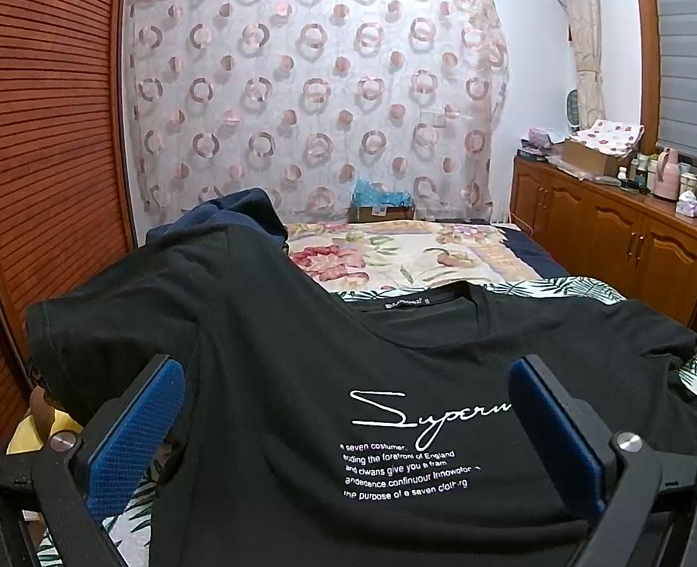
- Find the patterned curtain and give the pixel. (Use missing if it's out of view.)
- [317, 83]
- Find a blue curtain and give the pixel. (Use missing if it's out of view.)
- missing
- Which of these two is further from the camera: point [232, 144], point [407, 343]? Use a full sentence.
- Comparing point [407, 343] and point [232, 144], the more distant object is point [232, 144].
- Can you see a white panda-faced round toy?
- No.
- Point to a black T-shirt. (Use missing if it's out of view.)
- [292, 364]
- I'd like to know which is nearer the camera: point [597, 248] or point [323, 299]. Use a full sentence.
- Between point [597, 248] and point [323, 299], the one closer to the camera is point [323, 299].
